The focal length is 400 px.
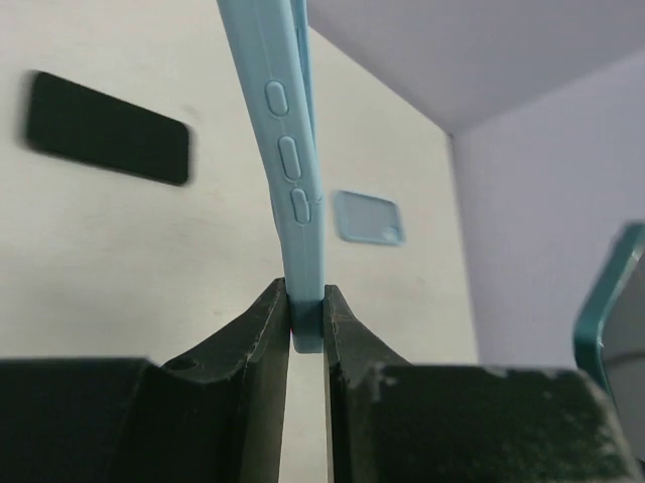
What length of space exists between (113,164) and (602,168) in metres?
0.807

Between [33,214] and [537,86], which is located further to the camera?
[537,86]

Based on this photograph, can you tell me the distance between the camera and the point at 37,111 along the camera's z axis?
320 millimetres

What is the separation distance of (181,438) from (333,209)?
52.6 cm

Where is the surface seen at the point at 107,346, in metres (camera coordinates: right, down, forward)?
(-0.174, 0.082, 0.321)

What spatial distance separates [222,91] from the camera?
1.552 ft

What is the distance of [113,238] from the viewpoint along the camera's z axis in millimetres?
344

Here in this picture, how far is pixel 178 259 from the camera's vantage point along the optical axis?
38.3 cm

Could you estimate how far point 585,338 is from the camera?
120mm

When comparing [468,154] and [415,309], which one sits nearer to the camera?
[415,309]

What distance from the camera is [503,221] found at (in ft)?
2.750

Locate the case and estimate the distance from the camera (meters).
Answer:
(290, 171), 0.094 meters

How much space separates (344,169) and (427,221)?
23.5cm

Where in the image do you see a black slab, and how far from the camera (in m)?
(106, 141), 0.355 m

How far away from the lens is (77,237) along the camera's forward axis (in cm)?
32.4

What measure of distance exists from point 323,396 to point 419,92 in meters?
0.632

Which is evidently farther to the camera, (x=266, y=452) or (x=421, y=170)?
(x=421, y=170)

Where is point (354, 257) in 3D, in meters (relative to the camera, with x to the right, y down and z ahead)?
(0.049, 0.016, 0.573)

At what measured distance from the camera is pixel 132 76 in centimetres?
39.4
